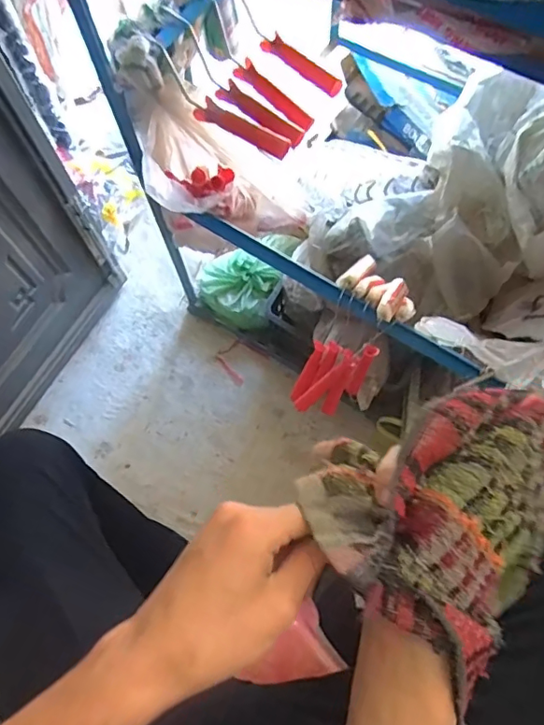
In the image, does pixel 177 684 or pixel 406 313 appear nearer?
pixel 177 684

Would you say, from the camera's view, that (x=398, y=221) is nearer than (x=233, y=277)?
Yes

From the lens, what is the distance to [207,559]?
279 millimetres

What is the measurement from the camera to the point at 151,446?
44.15 inches

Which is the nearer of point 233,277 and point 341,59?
point 233,277

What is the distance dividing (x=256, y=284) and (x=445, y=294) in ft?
1.385

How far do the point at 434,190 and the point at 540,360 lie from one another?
35.2 cm

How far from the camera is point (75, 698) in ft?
0.887

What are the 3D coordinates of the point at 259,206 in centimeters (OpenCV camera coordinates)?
(-2.3, -28.5, 95.6)

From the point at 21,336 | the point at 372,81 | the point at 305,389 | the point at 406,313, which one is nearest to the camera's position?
the point at 406,313

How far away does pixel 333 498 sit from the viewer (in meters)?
0.305

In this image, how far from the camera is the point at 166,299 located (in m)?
1.257

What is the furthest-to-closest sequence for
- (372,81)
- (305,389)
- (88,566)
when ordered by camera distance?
(372,81)
(305,389)
(88,566)

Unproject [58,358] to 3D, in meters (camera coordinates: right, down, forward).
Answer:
(-0.476, -0.009, 1.169)

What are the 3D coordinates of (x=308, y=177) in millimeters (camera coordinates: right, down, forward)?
(88, -439, 1246)

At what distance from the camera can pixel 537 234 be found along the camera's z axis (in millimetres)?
773

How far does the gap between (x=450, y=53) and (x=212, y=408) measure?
2.848 ft

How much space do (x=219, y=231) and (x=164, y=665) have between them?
630 millimetres

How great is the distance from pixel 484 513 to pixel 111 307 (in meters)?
1.100

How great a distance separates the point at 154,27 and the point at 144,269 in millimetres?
641

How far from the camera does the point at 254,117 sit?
768 millimetres

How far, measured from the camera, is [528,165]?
735 millimetres

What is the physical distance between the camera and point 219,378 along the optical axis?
3.788 feet
